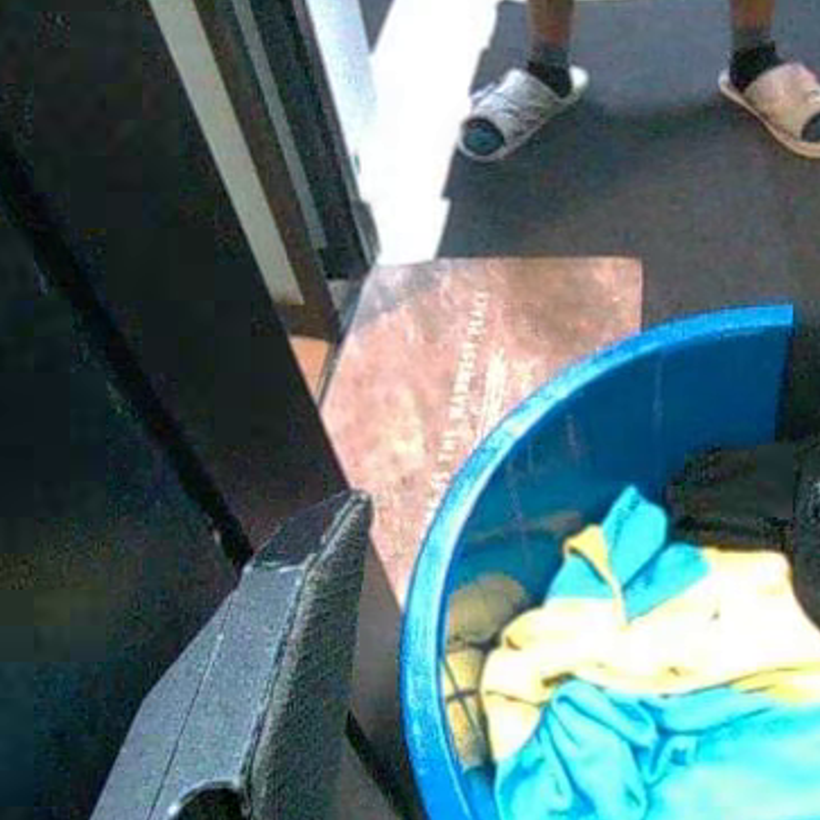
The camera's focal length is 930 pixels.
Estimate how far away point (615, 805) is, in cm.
37.8
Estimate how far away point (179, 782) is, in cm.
6.9
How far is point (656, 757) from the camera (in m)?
0.39
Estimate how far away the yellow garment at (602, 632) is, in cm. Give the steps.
Actual span ≈ 13.5 cm
Opposite edges: (492, 653), (794, 598)
Span in pixels = sqrt((794 - 492)^2 + (653 - 598)^2) = 307 px
Distance from the camera = focal length * actual span / span in pixels = 930 * 13.5 / 307 = 40.9 cm
